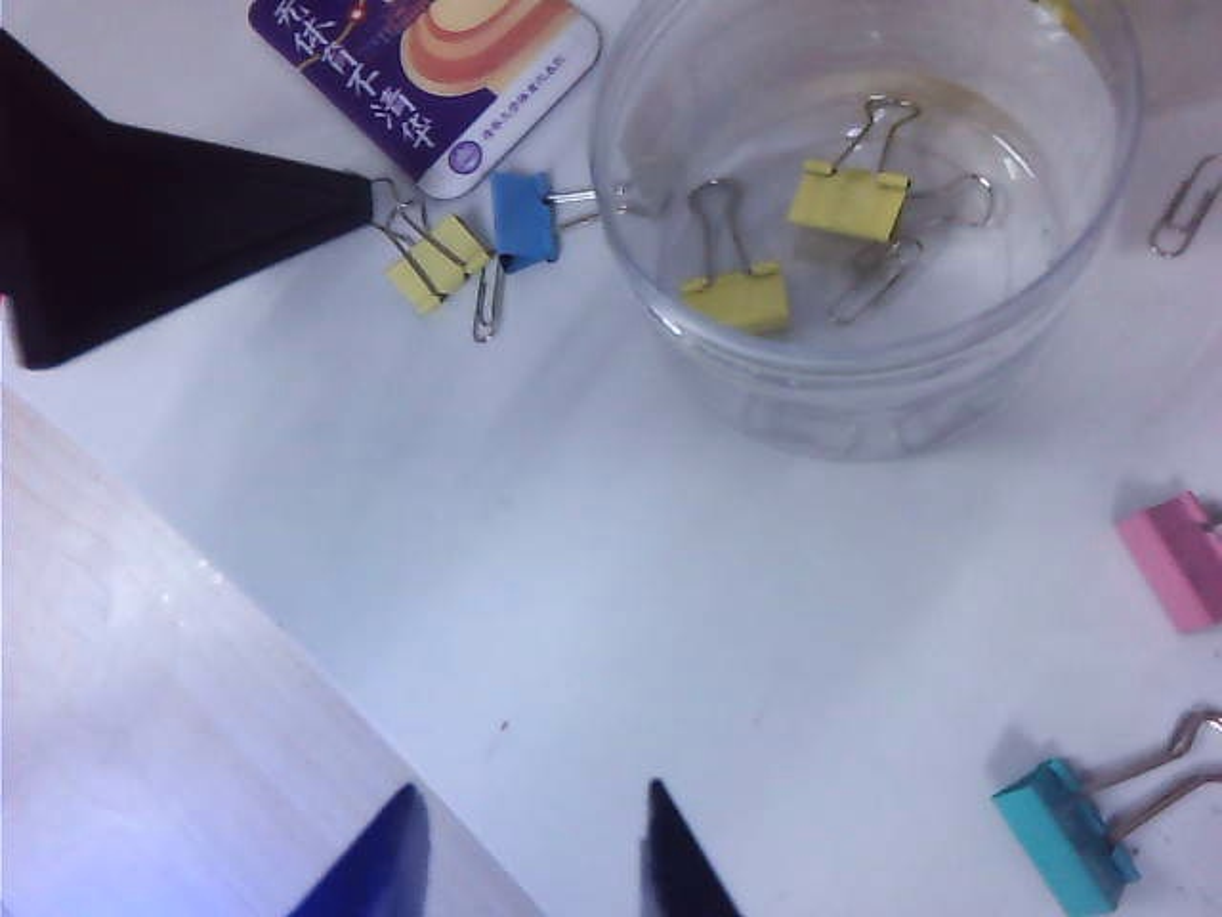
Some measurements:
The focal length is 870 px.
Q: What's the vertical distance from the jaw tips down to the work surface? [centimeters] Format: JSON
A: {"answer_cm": 11.2}
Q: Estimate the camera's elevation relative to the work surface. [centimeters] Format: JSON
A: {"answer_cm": 20.9}
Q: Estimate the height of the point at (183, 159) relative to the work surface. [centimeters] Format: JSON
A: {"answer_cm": 7.3}
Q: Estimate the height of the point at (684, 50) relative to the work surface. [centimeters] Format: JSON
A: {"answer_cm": 4.5}
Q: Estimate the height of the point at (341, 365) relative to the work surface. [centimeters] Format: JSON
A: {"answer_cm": 0.0}
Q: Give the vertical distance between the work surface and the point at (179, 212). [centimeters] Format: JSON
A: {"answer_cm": 6.9}
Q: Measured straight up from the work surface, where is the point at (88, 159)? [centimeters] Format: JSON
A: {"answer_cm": 8.7}
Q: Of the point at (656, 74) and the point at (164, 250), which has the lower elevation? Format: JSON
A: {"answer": "point at (656, 74)"}
